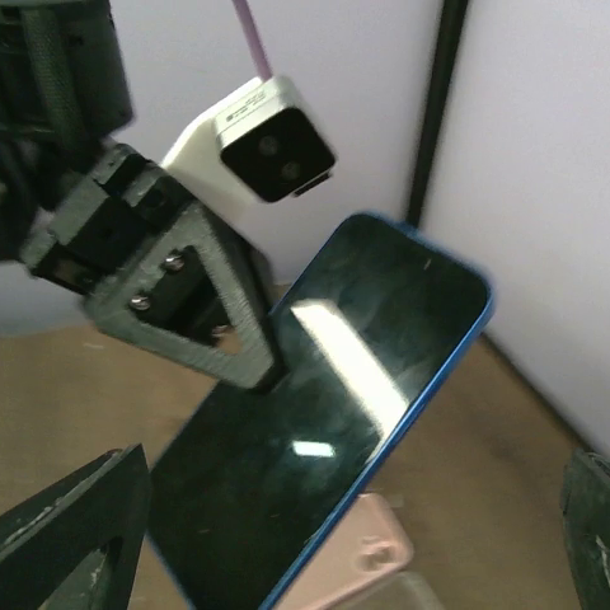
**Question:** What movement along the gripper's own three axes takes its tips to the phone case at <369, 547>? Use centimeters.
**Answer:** In the end effector's own frame, reaching the phone case at <369, 547> takes a move of 0.6 cm to the right, 32.9 cm down and 25.0 cm forward.

